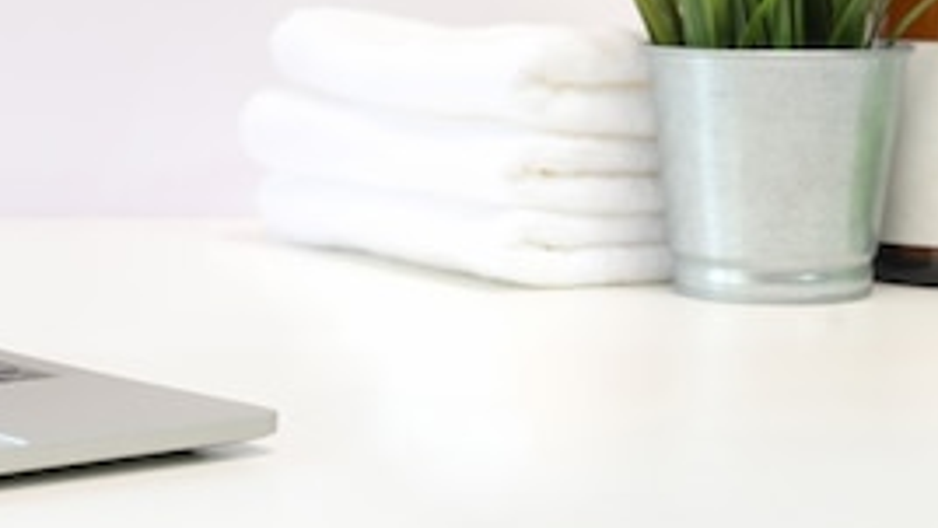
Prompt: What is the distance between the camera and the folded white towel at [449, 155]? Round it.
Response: Approx. 143 cm

